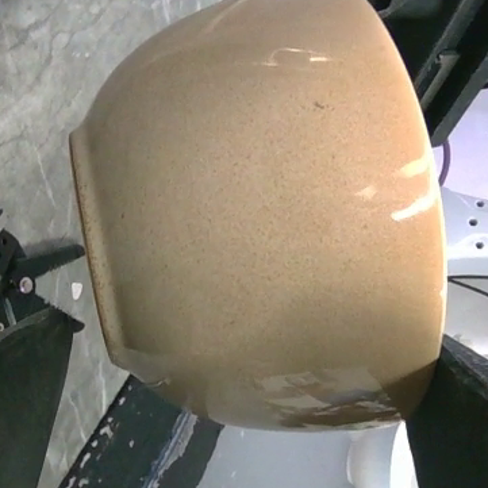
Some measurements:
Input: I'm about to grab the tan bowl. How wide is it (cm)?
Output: 6.4cm.
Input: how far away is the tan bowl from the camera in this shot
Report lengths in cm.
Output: 10.1cm.
